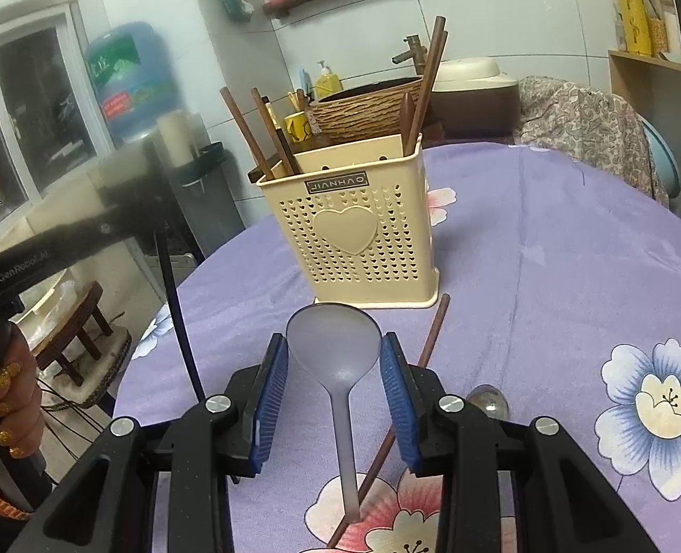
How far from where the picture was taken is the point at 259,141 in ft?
3.412

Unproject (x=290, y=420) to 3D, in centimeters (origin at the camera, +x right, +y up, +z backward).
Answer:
(-4.2, -12.2, -25.6)

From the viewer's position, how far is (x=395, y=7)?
34.12 inches

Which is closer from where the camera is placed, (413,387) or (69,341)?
(413,387)

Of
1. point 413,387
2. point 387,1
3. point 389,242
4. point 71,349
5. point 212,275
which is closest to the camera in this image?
point 413,387

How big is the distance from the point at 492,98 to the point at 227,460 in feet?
2.560

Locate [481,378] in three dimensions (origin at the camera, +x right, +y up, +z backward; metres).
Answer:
(0.112, -0.082, -0.236)

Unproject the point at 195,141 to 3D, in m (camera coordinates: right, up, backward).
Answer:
(-0.447, 0.413, -0.877)

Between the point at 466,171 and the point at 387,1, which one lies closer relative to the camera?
the point at 466,171

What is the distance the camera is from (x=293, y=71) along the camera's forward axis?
3.774 feet

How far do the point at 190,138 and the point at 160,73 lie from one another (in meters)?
0.301

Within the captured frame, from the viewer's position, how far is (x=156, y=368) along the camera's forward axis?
34.8 cm

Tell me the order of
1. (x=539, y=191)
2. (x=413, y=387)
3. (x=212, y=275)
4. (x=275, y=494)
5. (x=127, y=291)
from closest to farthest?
1. (x=413, y=387)
2. (x=275, y=494)
3. (x=539, y=191)
4. (x=212, y=275)
5. (x=127, y=291)

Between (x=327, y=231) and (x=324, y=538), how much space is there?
0.248 meters

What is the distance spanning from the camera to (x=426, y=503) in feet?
0.567

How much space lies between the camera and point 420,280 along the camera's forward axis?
0.299 m

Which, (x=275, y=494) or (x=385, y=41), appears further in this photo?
(x=385, y=41)

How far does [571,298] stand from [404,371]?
25.9cm

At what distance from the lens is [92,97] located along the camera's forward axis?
833mm

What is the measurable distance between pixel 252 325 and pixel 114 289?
3.238 feet

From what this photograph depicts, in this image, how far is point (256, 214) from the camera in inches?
46.33

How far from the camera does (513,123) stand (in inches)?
25.50

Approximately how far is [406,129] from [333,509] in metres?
0.303
